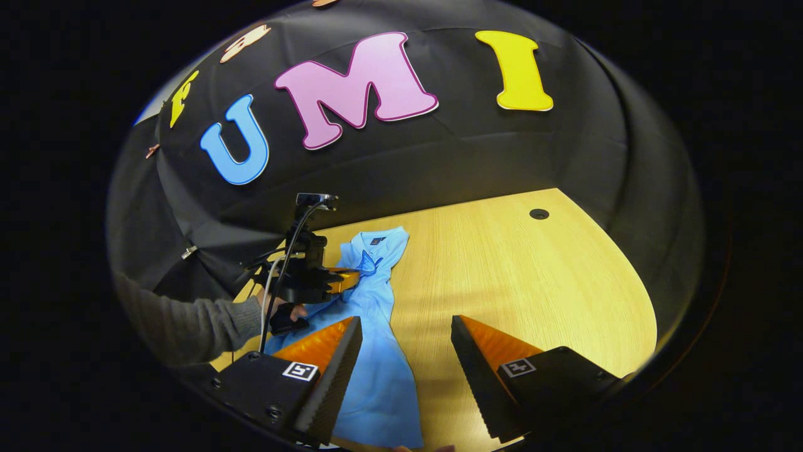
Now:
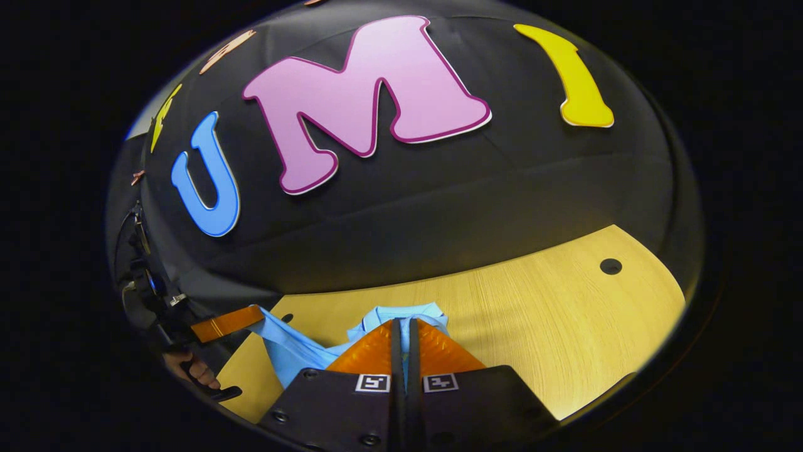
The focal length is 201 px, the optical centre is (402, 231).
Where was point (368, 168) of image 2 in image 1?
[360, 134]
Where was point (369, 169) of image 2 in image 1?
[361, 135]
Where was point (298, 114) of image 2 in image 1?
[318, 101]
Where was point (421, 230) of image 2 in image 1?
[392, 175]
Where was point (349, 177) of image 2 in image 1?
[348, 139]
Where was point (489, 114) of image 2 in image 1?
[437, 103]
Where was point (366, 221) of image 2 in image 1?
[357, 168]
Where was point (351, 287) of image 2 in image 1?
[343, 222]
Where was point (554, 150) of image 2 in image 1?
[488, 126]
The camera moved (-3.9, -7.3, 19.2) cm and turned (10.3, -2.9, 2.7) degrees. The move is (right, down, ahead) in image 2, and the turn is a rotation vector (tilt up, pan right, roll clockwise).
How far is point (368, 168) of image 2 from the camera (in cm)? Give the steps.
Same point in image 1: (360, 134)
Lens distortion: too large to triangulate
Estimated depth ≈ 28.4 cm
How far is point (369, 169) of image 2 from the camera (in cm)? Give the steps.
Same point in image 1: (361, 135)
Lens distortion: too large to triangulate
Estimated depth ≈ 28.5 cm
